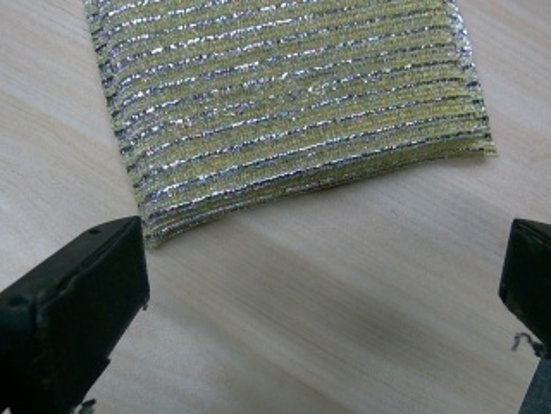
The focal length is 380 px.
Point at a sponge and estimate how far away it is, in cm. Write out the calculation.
Position in the image: (288, 104)
Endpoints: (113, 125), (467, 35)
Apparent size = sqrt((467 - 113)^2 + (125 - 35)^2) = 365 px
Actual size: about 13.6 cm
Depth = focal length * actual size / apparent size = 380 * 13.6 / 365 = 14.2 cm
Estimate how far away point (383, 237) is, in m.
0.131
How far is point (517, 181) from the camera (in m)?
0.135
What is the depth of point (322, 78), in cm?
13.5
